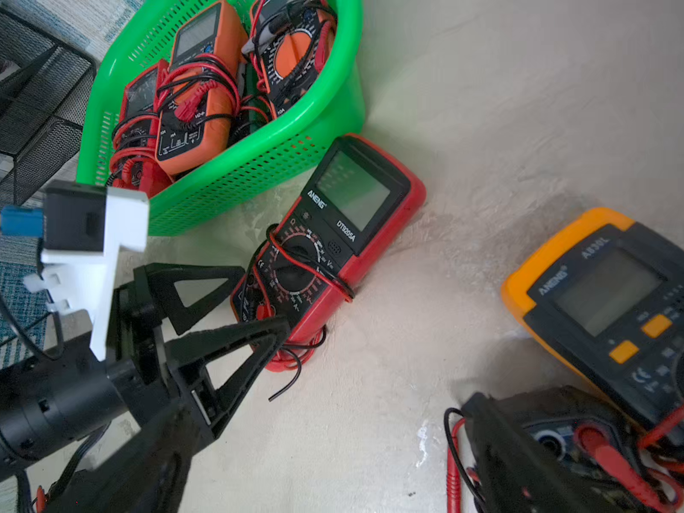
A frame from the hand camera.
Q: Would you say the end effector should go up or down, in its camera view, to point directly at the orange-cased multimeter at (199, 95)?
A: Up from the camera's view.
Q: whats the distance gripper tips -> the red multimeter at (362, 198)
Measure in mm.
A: It's 149 mm.
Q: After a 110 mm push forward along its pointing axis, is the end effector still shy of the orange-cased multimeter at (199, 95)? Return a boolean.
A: true
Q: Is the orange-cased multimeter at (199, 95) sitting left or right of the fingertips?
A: The answer is left.
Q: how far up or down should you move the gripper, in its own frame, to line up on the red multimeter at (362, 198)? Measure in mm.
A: Go 27 mm up.
